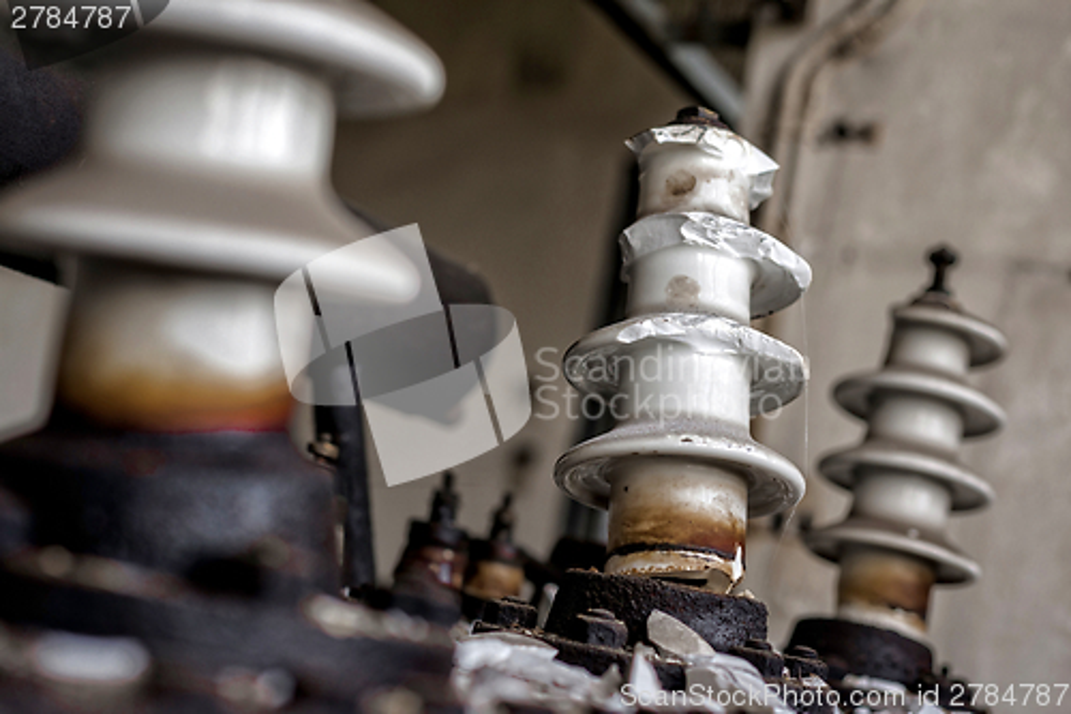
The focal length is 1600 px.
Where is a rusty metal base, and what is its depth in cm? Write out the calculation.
Pixel: (662, 597)
Edges: (557, 595), (765, 622)
Span in pixels = sqrt((765 - 557)^2 + (622 - 595)^2) = 210 px
Real span ≈ 14.7 cm
Distance from the camera = focal length * real span / span in pixels = 1600 * 14.7 / 210 = 112.0 cm
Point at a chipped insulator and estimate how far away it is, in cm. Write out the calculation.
Pixel: (688, 363)
Edges: (671, 577), (710, 114)
Span in pixels = sqrt((710 - 671)^2 + (577 - 114)^2) = 465 px
Real span ≈ 34.4 cm
Distance from the camera = focal length * real span / span in pixels = 1600 * 34.4 / 465 = 118.4 cm
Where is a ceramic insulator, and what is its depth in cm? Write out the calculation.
Pixel: (909, 464)
Edges: (875, 622), (934, 254)
Span in pixels = sqrt((934 - 875)^2 + (622 - 254)^2) = 373 px
Real span ≈ 37.7 cm
Distance from the camera = focal length * real span / span in pixels = 1600 * 37.7 / 373 = 161.7 cm
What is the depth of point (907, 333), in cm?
164.7
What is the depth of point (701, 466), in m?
1.15
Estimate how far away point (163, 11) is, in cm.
85.6
